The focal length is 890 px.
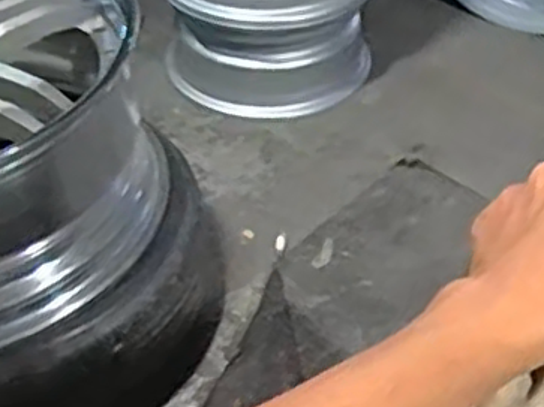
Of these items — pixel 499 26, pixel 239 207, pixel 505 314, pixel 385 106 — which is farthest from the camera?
pixel 499 26

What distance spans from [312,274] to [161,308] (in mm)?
261

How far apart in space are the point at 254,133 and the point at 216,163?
89 mm

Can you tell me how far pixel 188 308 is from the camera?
104.6 centimetres

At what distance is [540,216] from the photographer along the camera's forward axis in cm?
39.3

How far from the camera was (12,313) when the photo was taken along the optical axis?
2.995 ft

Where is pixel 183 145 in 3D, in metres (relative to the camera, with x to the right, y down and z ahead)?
(-0.141, -0.092, 1.422)

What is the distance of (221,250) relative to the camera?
1237 mm

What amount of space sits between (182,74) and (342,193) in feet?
1.374

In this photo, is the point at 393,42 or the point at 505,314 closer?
the point at 505,314

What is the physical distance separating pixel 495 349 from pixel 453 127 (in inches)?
42.65

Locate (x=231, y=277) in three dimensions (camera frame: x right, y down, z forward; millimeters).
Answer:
(-54, 98, 1190)

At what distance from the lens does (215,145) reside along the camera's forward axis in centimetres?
141.7

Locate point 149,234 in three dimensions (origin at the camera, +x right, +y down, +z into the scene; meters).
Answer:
(-0.139, 0.035, 1.009)

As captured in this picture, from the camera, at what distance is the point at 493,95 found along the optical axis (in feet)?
4.761

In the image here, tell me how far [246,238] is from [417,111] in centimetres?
37.6

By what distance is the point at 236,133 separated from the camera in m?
1.433

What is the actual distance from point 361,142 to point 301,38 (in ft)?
0.696

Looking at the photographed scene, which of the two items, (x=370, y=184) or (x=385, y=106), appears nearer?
(x=370, y=184)

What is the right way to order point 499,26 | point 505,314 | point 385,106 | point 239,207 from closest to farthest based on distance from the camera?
point 505,314 < point 239,207 < point 385,106 < point 499,26

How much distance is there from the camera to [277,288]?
46.13 inches

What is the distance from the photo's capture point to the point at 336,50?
57.90 inches

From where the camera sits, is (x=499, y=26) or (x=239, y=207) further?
(x=499, y=26)
